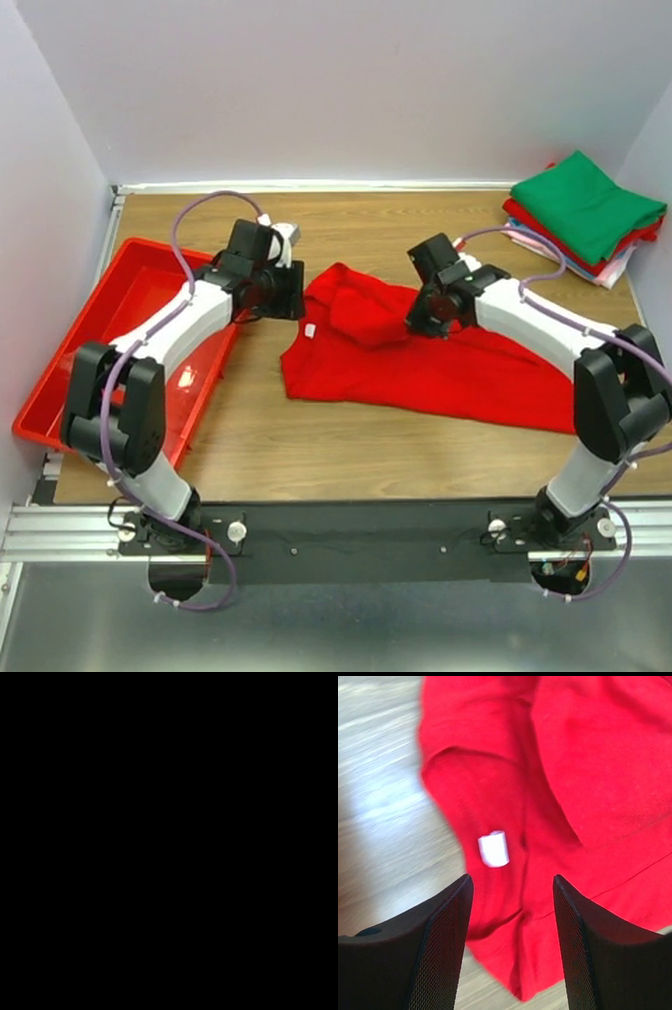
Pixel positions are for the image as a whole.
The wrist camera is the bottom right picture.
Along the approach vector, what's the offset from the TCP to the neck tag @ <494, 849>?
Still 0.049 metres.
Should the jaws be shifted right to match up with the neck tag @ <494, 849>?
Nope
